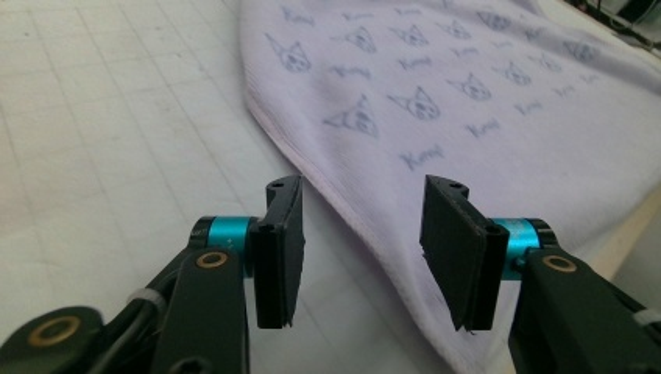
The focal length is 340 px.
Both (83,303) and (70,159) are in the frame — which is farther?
(70,159)

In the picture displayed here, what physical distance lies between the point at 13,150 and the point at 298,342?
119 mm

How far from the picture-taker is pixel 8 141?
0.393 feet

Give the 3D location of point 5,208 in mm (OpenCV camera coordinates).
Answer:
(-102, 7, 106)

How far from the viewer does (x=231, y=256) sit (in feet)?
0.226

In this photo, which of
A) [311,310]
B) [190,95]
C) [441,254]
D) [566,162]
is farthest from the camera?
[566,162]

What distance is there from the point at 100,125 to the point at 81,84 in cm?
2.6

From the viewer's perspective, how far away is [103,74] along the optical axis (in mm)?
150

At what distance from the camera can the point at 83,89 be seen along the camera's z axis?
0.466 ft

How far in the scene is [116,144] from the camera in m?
0.130

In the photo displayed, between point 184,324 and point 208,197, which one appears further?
point 208,197

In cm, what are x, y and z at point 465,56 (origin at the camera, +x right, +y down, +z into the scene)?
(10.1, -9.8, 25.4)

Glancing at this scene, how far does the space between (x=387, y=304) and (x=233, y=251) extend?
0.225 feet

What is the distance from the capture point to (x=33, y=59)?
14.5 cm

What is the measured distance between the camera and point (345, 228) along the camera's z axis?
0.128 m

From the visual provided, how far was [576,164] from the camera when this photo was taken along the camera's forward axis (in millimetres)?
206

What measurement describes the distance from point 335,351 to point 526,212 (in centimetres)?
11.8
